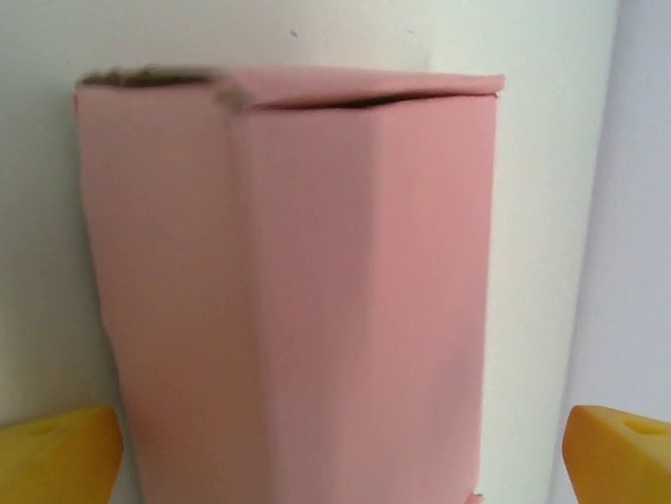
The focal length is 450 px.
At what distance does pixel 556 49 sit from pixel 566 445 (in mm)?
262

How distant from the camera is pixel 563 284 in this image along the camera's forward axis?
0.390m

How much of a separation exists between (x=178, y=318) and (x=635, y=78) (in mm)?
480

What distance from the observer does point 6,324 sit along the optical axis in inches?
3.17

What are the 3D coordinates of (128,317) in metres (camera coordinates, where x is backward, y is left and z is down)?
(-0.084, 0.038, 0.012)

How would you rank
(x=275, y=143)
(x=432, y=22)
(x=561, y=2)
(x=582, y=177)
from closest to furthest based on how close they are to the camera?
(x=275, y=143)
(x=432, y=22)
(x=561, y=2)
(x=582, y=177)

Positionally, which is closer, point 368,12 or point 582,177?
point 368,12

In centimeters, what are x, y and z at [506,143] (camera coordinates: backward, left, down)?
(-24.0, -9.2, -5.8)

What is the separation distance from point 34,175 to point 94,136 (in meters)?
0.015

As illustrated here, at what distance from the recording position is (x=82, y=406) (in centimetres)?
9.3

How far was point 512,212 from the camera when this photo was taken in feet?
0.864

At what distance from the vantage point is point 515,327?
307mm

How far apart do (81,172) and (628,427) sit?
107 mm

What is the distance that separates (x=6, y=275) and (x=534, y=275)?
0.313m

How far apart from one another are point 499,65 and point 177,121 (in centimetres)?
19.8

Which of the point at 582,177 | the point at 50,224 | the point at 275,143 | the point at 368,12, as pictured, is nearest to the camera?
the point at 275,143

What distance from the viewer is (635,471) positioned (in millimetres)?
73

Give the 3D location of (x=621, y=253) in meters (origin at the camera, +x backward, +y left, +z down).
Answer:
(-0.449, -0.291, 0.002)

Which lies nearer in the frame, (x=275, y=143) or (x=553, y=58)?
(x=275, y=143)

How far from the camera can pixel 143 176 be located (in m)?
0.071

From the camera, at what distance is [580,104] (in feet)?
1.103

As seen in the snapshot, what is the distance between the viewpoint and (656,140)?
16.23 inches

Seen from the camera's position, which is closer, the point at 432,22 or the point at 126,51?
the point at 126,51
